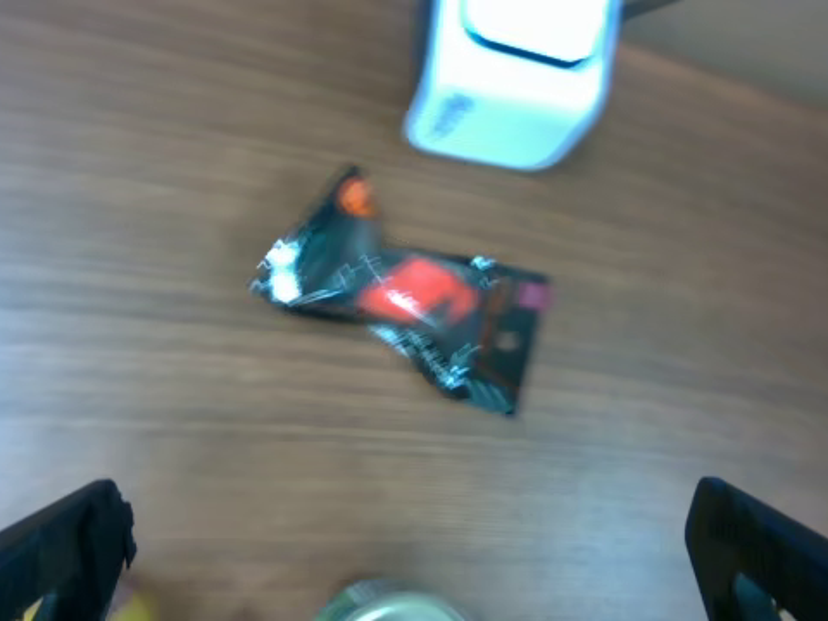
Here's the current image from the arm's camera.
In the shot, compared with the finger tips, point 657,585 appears lower.
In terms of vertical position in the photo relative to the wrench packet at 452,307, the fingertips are further down.
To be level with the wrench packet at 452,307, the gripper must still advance 18 cm.
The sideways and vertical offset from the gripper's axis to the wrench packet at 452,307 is 2 cm to the right and 5 cm down.
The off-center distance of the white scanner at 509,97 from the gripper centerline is 5 cm to the right.
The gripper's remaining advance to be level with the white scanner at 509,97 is 22 cm.
